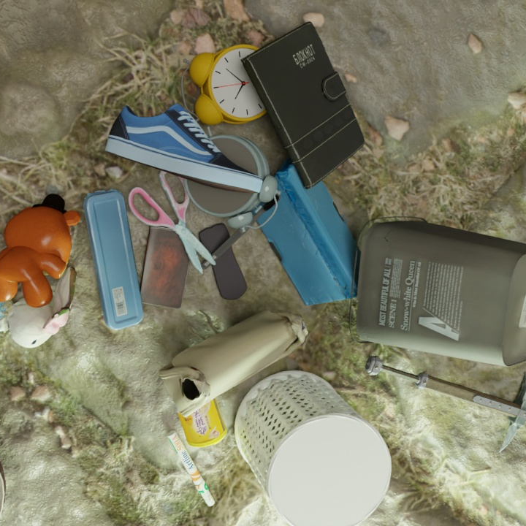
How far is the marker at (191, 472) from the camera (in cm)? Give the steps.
Edge pixels: (170, 432), (212, 506)
True size across the line of sight ≈ 14.0 cm
Apparent size = √((212 − 170)² + (506 − 432)²) = 85 px
Focal length ≈ 670 px
Depth = focal length × true size ÷ apparent size = 670 × 14.0 ÷ 85 = 110.4 cm
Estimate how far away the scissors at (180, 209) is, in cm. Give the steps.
Edge pixels: (138, 187), (213, 264)
True size across the line of sight ≈ 16.5 cm
Apparent size = √((213 − 138)² + (264 − 187)²) = 107 px
Depth = focal length × true size ÷ apparent size = 670 × 16.5 ÷ 107 = 103.3 cm
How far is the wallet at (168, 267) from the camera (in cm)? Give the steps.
Edge pixels: (172, 230), (159, 306)
True size across the line of sight ≈ 12.0 cm
Apparent size = √((172 − 159)² + (306 − 230)²) = 77 px
Depth = focal length × true size ÷ apparent size = 670 × 12.0 ÷ 77 = 104.4 cm
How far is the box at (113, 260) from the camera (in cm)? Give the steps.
Edge pixels: (101, 190), (125, 328)
True size across the line of sight ≈ 21.3 cm
Apparent size = √((125 − 101)² + (328 − 190)²) = 140 px
Depth = focal length × true size ÷ apparent size = 670 × 21.3 ÷ 140 = 101.9 cm
